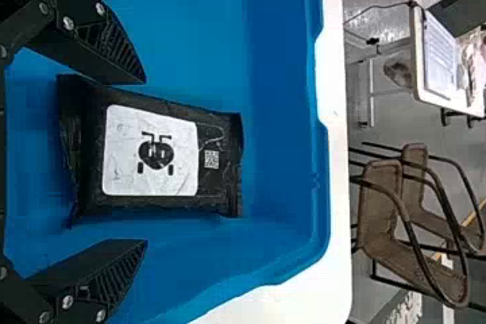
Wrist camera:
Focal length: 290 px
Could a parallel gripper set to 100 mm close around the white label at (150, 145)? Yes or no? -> Yes.
